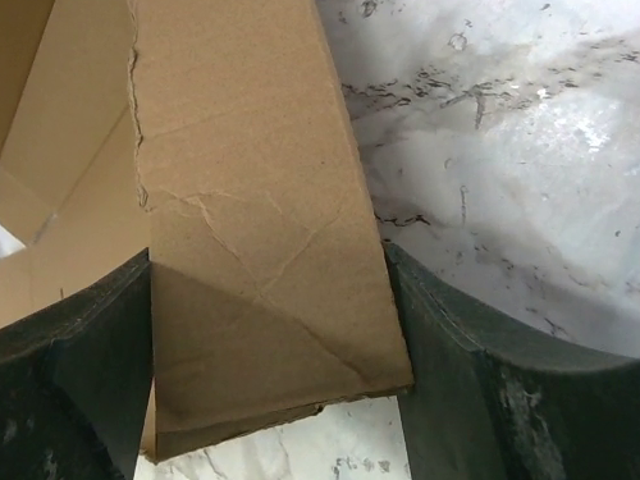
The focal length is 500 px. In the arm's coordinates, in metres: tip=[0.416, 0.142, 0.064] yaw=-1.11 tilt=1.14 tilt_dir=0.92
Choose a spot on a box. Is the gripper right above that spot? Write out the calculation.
Box: pixel (141, 99)
Going straight down, the gripper lands at: (277, 254)
Gap right in the picture ≈ -0.028 m
Gap up in the picture ≈ 0.047 m
Picture right, in the arm's axes = (cos(yaw), sin(yaw)) = (cos(-1.11), sin(-1.11)) = (0.445, -0.896)
Picture up, in the arm's axes = (-sin(yaw), cos(yaw)) = (0.896, 0.445)
Move = gap right · picture right + gap up · picture up = -0.028 · (0.445, -0.896) + 0.047 · (0.896, 0.445) = (0.030, 0.046) m
Target = tip + move = (0.416, 0.142) + (0.030, 0.046) = (0.446, 0.188) m
Length of the move = √(0.030² + 0.046²) = 0.055 m
Lined up (within 0.02 m)? 0.055 ≥ 0.02, so no
